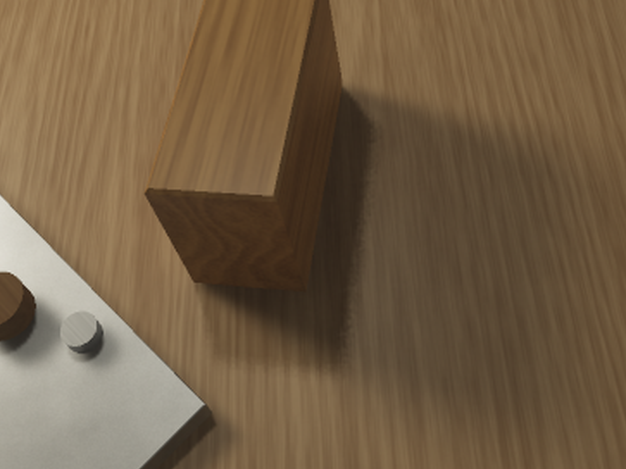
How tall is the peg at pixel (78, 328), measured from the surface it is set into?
0.007 m
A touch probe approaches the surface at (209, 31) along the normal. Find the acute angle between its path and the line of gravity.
0°
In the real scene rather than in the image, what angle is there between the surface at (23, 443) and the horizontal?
0°
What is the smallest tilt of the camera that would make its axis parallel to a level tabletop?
59°
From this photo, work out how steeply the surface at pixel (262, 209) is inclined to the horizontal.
89°
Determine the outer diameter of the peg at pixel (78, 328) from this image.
0.014 m
